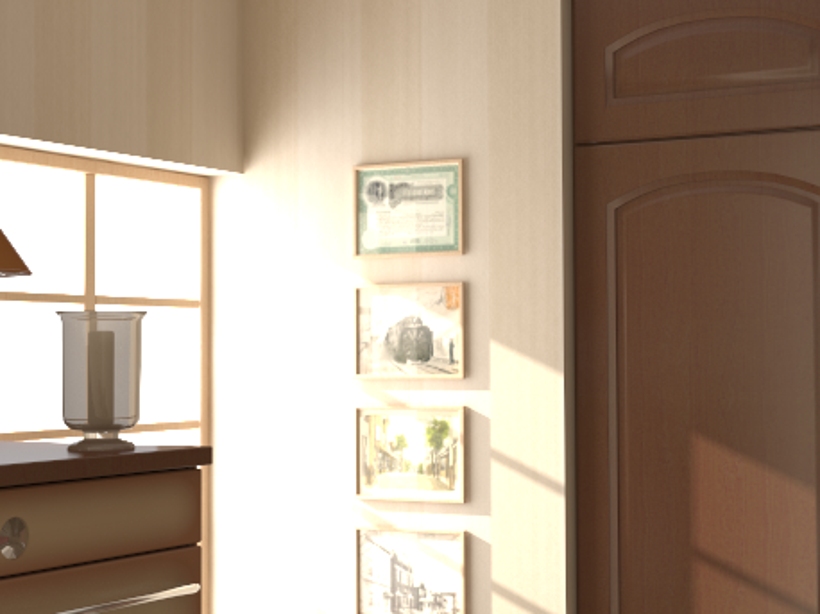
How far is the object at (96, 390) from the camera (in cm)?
255.2
